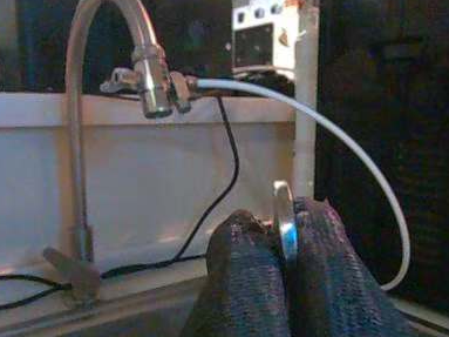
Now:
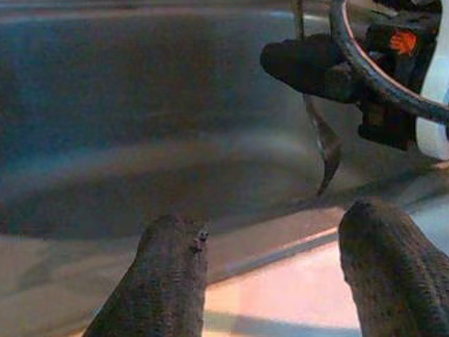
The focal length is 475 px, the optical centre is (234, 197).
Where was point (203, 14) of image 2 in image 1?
[156, 308]
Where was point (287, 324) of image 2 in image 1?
out of view
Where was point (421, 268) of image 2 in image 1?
on the gripper
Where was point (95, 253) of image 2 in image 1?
out of view
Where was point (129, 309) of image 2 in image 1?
on the gripper
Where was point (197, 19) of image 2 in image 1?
[151, 314]
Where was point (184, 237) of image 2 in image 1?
on the gripper
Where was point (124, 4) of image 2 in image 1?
[80, 314]
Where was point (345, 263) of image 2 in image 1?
on the gripper
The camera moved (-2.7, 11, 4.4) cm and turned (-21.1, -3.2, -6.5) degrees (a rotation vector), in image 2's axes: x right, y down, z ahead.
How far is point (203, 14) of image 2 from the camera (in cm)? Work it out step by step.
Same point in image 1: (156, 308)
Lens distortion: small
Corrected for the turn = (156, 308) rotated by (21.1, 3.2, 6.5) degrees = (182, 123)
Shift in y = 123 - 14 = 109 px
Pixels from centre = 123 - 197 = -74 px
Depth = (focal length · move down - pixels from centre · move ahead) / shift = (475 · 11 - (-74) · 4.4) / 109 = (5225 - (-325.6)) / 109 = 5550.6 / 109 = 50.9 cm
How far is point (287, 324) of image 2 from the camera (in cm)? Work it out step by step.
Same point in image 1: out of view, so can't triangulate
Depth by eye ≈ 15.2 cm
